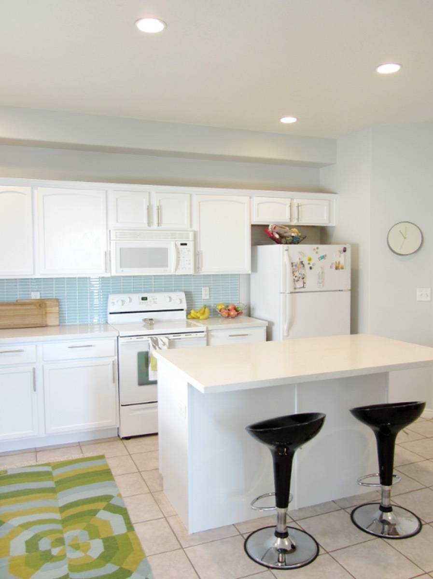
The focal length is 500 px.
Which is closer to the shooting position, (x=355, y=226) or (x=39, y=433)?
(x=39, y=433)

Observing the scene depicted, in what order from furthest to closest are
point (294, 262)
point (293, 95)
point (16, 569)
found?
point (294, 262), point (293, 95), point (16, 569)

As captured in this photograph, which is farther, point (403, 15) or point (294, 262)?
point (294, 262)

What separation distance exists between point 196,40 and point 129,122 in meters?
1.60

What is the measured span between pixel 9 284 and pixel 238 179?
2351mm

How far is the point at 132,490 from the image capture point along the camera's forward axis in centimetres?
314

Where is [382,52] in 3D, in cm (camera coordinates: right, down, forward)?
(96, -137, 286)

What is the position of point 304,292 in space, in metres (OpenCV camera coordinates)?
(0.79, 0.02, 4.50)

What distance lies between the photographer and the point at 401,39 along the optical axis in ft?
8.86

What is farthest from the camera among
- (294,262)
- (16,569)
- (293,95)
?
(294,262)

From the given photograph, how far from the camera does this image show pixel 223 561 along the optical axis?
239 centimetres

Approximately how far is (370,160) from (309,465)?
9.32 ft

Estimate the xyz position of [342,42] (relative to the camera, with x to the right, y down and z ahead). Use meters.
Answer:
(0.69, -1.36, 2.73)

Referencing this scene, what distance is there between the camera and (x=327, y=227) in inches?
204

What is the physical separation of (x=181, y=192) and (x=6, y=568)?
10.0ft

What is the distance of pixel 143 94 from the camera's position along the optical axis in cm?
355

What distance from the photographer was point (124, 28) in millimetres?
2553

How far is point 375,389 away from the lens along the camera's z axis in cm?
304

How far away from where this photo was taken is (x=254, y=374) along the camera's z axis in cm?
246

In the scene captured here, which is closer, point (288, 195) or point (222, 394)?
point (222, 394)

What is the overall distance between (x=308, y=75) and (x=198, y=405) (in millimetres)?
2198

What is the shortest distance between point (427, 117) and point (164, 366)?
314 cm

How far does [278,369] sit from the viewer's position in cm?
258
